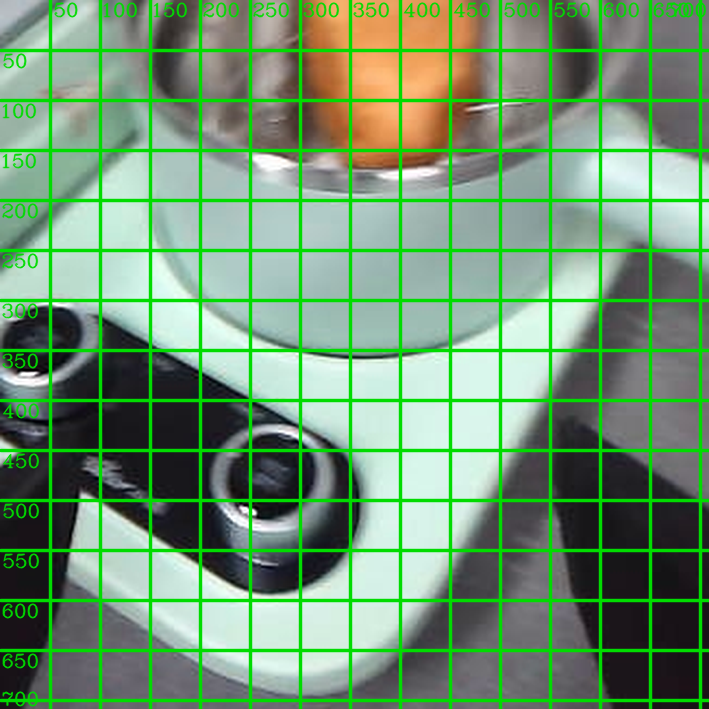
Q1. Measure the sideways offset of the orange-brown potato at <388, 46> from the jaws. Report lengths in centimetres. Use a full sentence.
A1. In the left-right direction, the orange-brown potato at <388, 46> is displaced from the claw by 2.2 cm to the right.

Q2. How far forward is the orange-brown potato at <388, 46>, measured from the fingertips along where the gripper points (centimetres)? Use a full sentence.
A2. Projected onto the approach axis, the distance from the fingertips to the orange-brown potato at <388, 46> comes to 18.9 cm.

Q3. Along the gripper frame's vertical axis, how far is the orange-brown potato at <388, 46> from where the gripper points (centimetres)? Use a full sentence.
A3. In the gripper frame, the vertical correction needed to align with the orange-brown potato at <388, 46> is 1.5 cm up.

